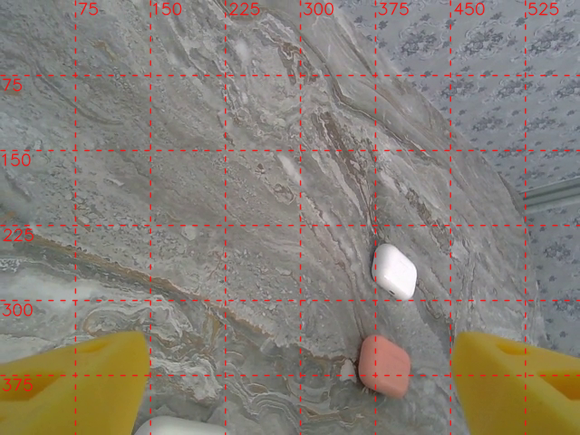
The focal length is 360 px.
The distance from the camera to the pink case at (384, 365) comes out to 30 cm.
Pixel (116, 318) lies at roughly 19 cm from the camera.
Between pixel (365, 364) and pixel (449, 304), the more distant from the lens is pixel (449, 304).
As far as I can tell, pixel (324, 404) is 28 cm from the camera.
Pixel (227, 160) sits 27 cm from the camera.
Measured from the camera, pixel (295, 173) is 31 cm away.
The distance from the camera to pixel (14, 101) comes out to 18 cm.
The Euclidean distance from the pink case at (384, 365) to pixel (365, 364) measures 2 cm.
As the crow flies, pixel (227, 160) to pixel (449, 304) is 35 cm.
